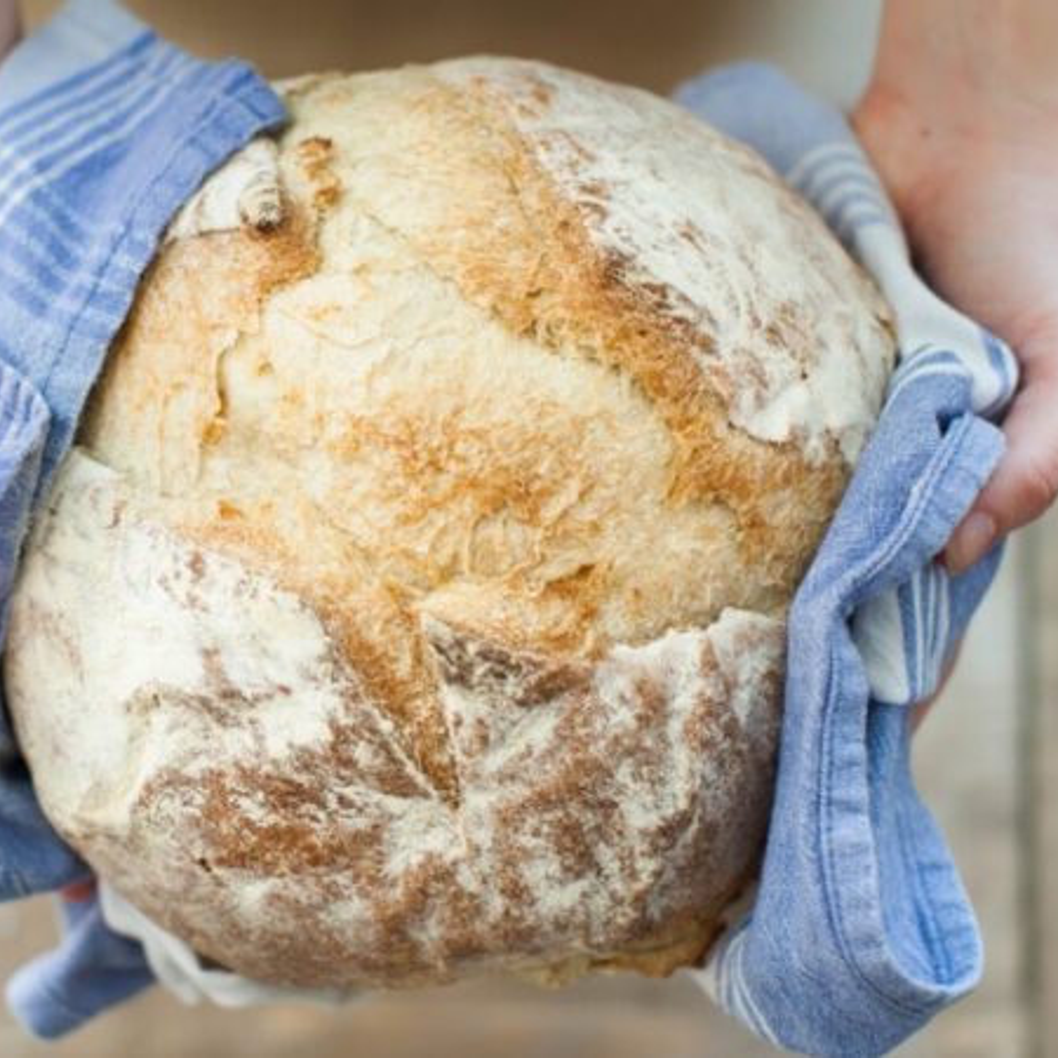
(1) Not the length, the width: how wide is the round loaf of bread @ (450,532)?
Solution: 26.0 cm
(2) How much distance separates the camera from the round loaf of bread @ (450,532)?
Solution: 78.9 cm
